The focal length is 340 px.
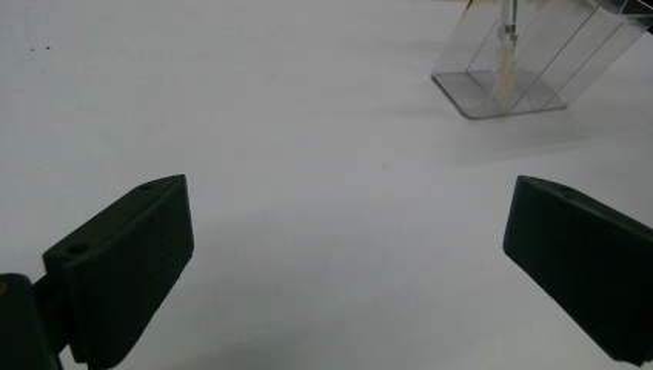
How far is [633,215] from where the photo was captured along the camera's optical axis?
0.757 ft

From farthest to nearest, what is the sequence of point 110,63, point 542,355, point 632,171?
point 632,171, point 110,63, point 542,355

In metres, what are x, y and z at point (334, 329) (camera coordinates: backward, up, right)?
(-0.144, -0.062, 0.004)

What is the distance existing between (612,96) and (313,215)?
1.173ft

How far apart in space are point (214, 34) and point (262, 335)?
22.6cm

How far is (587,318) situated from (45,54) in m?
0.290

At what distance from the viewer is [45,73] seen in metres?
0.197

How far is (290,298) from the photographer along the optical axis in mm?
148

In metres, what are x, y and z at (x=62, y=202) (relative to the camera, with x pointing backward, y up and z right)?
(-0.152, -0.008, -0.121)

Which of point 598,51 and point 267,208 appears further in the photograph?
point 598,51

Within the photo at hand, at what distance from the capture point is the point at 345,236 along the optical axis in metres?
0.173

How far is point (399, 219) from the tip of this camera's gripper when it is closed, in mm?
83

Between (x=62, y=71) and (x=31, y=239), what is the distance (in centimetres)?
11.6

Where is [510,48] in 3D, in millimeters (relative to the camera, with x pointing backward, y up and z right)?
(-225, 93, 124)

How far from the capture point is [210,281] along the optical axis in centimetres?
14.5

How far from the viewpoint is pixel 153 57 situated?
0.227 meters

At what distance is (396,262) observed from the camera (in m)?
0.170

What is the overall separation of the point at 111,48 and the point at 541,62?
0.296 meters

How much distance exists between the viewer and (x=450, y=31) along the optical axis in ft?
1.154

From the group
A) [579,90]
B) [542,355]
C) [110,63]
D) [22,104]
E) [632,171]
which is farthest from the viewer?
[579,90]

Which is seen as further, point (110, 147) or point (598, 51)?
point (598, 51)

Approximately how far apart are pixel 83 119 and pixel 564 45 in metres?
0.305

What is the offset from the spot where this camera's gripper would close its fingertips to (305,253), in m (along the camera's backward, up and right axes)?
(-0.051, -0.031, -0.020)

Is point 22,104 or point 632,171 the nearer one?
point 22,104

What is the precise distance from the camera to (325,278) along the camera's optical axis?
0.515 feet

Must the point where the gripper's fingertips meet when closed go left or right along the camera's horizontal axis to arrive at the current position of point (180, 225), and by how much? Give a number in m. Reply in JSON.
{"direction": "left", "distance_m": 0.046}

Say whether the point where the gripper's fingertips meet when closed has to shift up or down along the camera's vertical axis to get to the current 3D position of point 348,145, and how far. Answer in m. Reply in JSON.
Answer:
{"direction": "up", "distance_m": 0.027}
